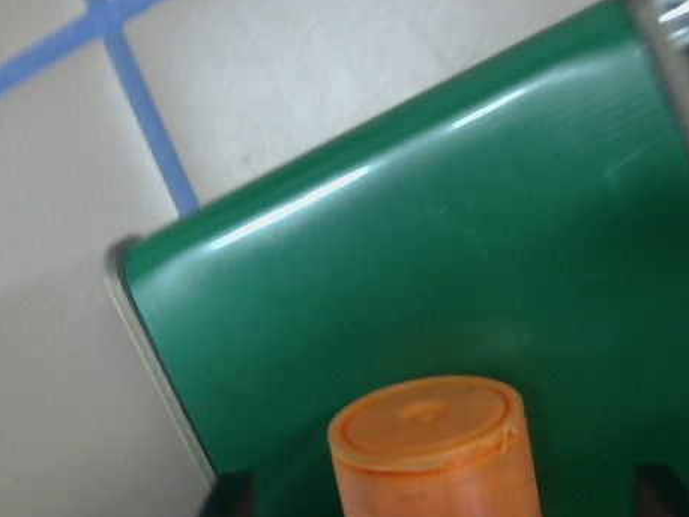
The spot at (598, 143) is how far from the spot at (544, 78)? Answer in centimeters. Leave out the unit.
2.1
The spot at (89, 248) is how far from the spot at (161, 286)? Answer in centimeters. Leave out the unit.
11.8
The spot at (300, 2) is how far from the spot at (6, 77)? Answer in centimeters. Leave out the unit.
13.8
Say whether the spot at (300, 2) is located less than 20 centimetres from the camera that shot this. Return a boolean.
False
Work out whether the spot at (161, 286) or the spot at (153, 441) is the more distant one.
spot at (153, 441)
